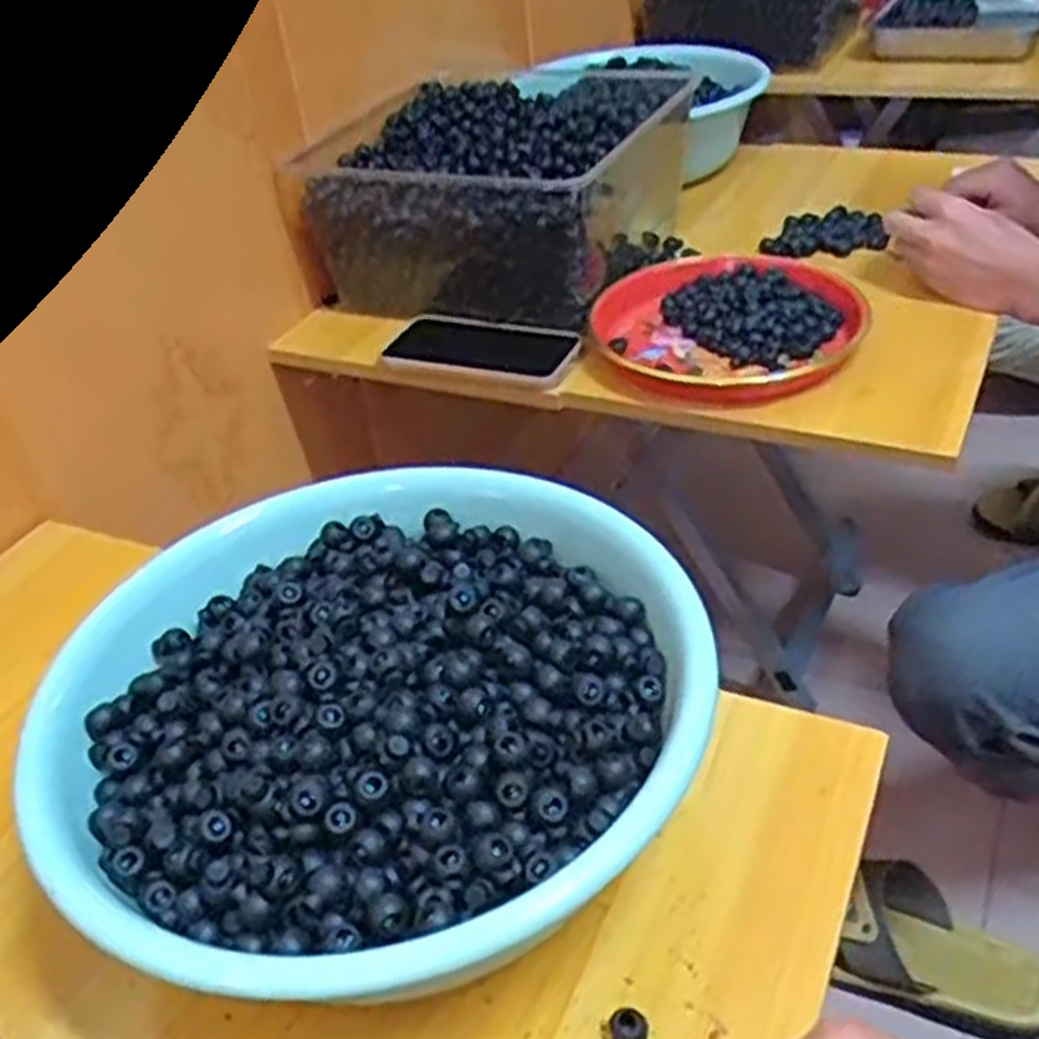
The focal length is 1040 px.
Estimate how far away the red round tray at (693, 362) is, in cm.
86.2
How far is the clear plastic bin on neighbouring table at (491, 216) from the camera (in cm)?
99.3
